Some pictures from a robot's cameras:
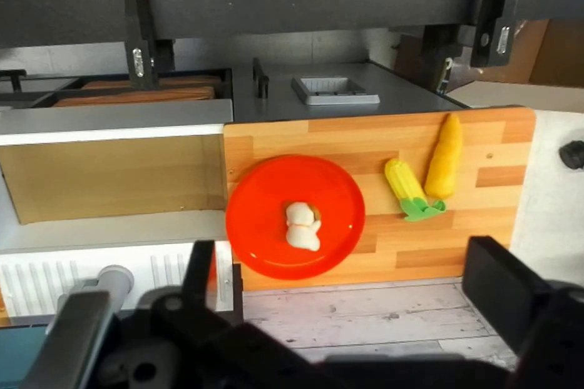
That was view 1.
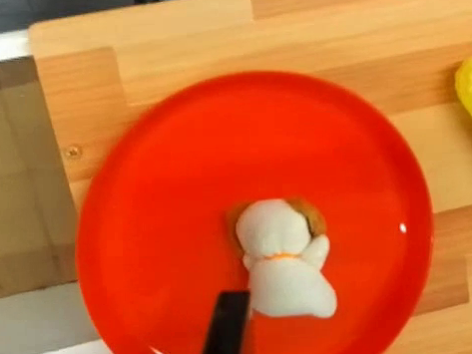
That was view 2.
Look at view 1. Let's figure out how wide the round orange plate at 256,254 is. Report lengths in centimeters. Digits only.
18.6
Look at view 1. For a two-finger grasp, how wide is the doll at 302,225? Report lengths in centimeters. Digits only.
4.1
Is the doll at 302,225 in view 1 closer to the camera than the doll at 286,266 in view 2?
no
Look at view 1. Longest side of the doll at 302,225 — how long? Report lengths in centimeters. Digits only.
5.9
